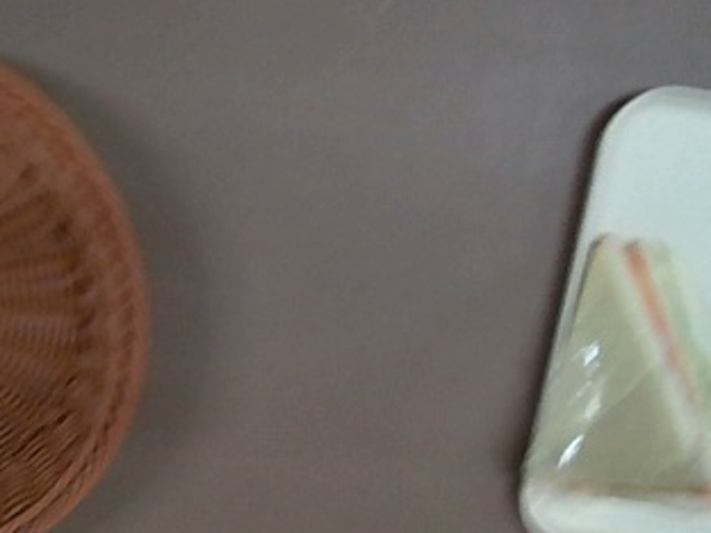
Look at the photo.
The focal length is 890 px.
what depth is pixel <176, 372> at about 49.7cm
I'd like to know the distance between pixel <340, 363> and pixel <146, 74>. about 19.5cm
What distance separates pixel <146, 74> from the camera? about 47.6cm
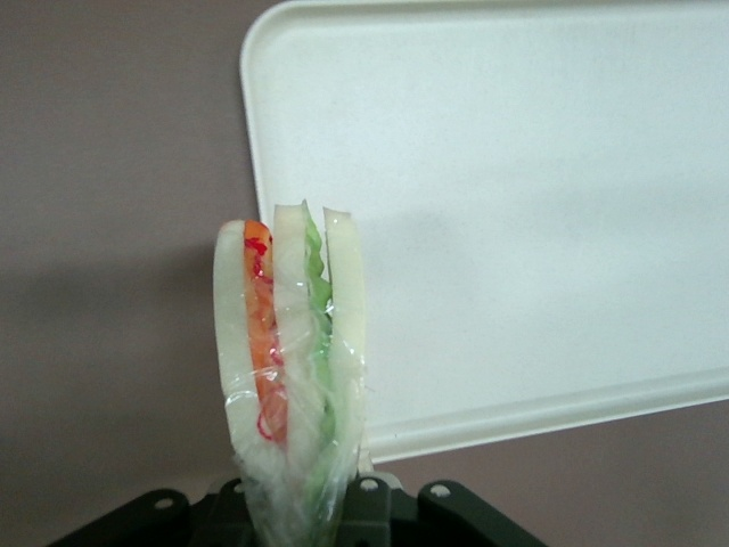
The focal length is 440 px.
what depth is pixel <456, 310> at about 28.6cm
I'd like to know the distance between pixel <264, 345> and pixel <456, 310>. about 18.4cm
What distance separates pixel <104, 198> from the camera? about 24.5cm
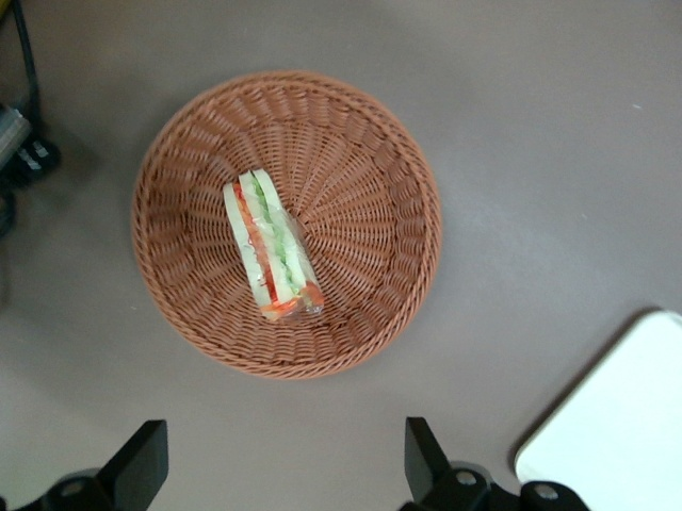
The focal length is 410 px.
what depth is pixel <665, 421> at about 48.9cm
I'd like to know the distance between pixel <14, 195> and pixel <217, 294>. about 24.1cm
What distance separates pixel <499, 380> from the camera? about 48.0cm
